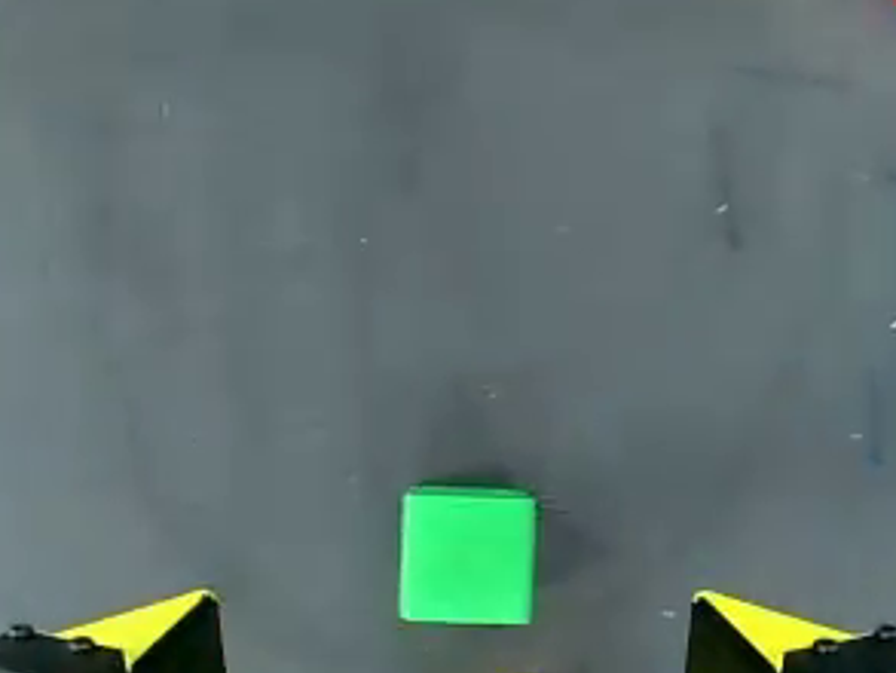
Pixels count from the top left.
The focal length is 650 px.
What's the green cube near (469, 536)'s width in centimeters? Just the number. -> 3.0
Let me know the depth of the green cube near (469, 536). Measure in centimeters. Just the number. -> 14.3
